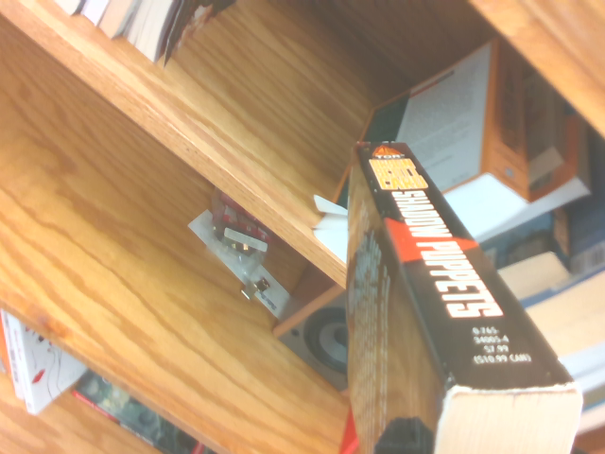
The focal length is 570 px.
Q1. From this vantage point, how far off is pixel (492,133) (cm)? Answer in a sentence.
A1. The depth is 39.7 centimeters.

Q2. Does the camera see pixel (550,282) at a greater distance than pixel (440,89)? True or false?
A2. false

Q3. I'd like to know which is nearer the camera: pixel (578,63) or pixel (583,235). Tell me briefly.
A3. Pixel (578,63), it seems.

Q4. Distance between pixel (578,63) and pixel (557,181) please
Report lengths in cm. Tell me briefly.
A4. Around 22.1 centimeters, point to point.

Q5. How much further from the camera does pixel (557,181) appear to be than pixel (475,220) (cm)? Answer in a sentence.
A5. Pixel (557,181) is 6.8 centimeters farther back.

